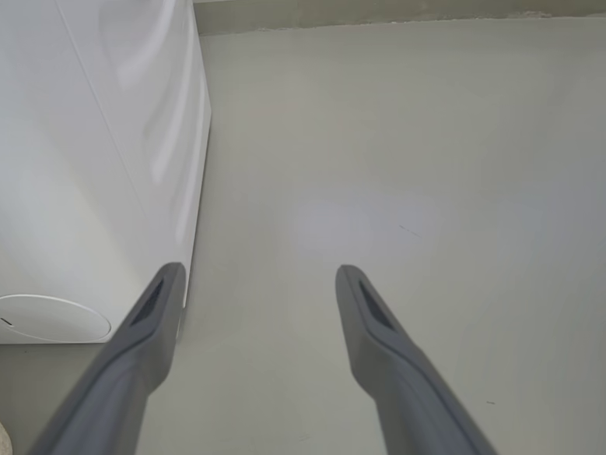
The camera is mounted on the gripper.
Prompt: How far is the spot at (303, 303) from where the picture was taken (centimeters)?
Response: 42

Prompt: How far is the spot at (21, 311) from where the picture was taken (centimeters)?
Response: 30

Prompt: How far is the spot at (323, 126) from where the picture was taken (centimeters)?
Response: 62

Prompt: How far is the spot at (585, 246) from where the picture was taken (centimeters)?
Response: 48

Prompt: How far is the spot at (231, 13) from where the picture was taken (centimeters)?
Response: 79

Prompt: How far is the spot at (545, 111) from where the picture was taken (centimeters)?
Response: 65

